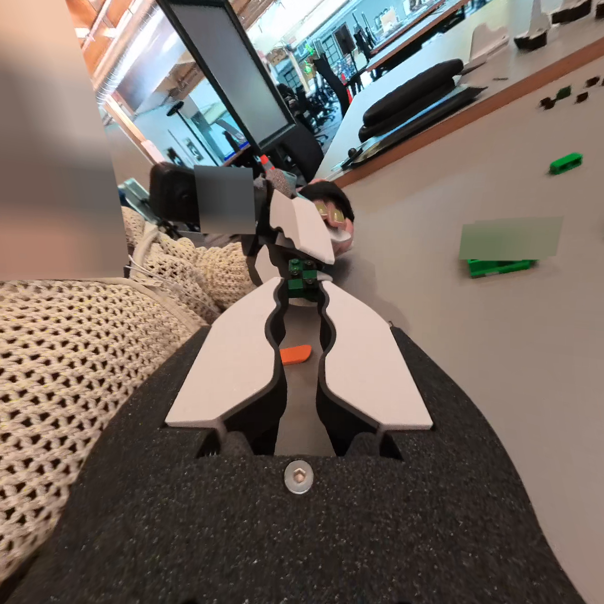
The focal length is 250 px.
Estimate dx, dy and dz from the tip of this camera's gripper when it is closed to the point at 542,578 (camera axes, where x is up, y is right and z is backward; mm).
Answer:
(-55, 39, 102)

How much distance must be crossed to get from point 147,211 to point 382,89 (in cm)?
150.8

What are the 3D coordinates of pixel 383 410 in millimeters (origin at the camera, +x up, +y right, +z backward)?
(-28, 21, -66)

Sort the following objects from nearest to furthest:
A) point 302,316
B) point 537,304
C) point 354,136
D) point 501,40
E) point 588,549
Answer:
point 588,549 → point 537,304 → point 302,316 → point 501,40 → point 354,136

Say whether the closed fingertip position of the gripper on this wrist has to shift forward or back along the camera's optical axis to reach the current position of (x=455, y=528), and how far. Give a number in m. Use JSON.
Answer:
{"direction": "back", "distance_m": 0.100}

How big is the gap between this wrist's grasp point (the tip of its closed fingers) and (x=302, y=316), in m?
0.128

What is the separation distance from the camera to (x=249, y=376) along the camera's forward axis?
0.074 meters

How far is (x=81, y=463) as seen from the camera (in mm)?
157

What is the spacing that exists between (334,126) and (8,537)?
235.92 inches

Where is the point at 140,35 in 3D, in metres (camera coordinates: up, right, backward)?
(3.742, -2.264, -3.552)

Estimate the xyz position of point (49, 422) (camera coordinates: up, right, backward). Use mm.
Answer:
(-71, -149, -150)

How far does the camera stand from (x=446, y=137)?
0.382m

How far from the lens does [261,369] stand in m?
0.076

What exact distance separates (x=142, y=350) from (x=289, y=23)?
677.8 centimetres

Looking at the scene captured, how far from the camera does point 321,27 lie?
4579mm

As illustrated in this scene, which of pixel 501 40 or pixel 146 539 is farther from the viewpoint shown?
pixel 501 40

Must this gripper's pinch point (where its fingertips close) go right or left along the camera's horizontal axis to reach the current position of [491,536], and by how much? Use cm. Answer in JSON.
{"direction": "right", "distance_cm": 3.1}

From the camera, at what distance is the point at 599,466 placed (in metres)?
0.098

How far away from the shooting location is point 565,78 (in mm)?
311

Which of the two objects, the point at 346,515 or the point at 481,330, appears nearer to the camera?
the point at 346,515

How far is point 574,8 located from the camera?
1.216 feet

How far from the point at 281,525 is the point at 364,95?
1.432 meters

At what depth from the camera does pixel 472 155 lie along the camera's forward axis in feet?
1.005

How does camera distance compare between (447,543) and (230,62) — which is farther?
(230,62)

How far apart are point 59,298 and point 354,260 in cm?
26.9

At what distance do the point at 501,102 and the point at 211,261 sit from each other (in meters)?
0.468

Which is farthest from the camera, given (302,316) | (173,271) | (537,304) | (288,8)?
(288,8)
